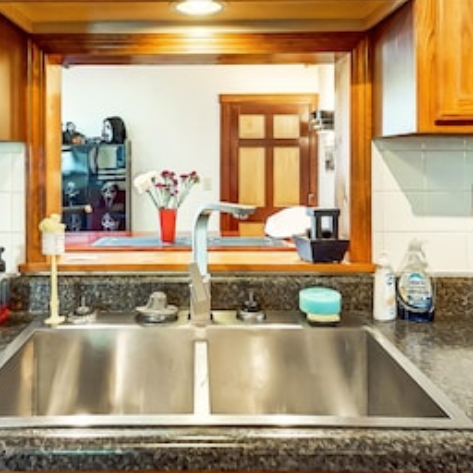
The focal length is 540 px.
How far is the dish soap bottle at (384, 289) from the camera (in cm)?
131.2
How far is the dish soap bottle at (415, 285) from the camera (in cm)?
131.5
